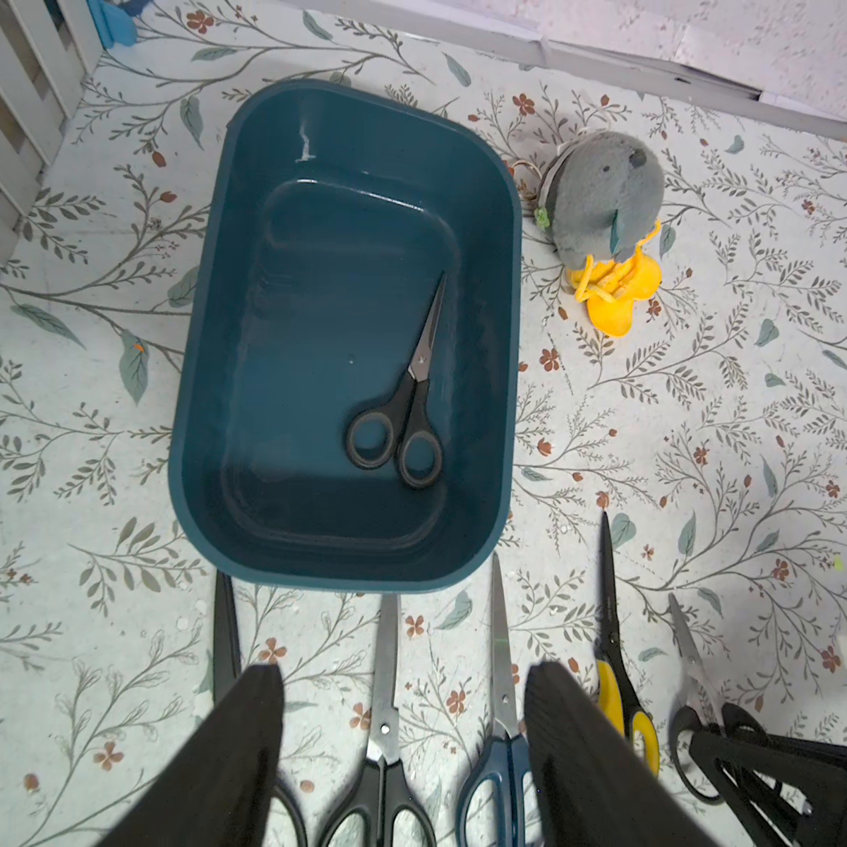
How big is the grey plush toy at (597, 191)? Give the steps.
Physical size ≈ 7.8 cm
Opposite edges: (569, 143), (634, 251)
Size in pixels = √((634 - 569)² + (251 - 143)²) = 126 px
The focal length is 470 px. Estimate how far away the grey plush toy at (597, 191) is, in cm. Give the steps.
Depth = focal length · physical size / size in pixels = 470 · 7.8 / 126 = 29.1 cm
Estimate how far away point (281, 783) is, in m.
0.250
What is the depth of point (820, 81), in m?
0.459
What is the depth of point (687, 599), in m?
0.331
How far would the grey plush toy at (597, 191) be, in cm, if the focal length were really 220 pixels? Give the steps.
Depth = focal length · physical size / size in pixels = 220 · 7.8 / 126 = 13.6 cm
